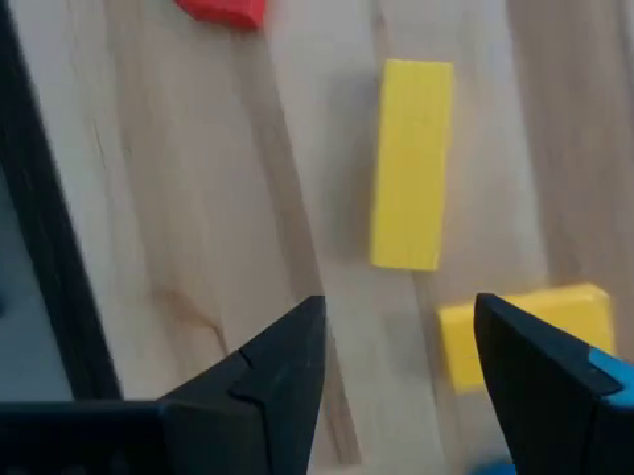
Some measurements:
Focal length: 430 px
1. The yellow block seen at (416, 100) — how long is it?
About 0.071 m.
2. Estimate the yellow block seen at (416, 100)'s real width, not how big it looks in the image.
About 0.023 m.
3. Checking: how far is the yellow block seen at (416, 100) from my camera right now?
About 0.146 m.
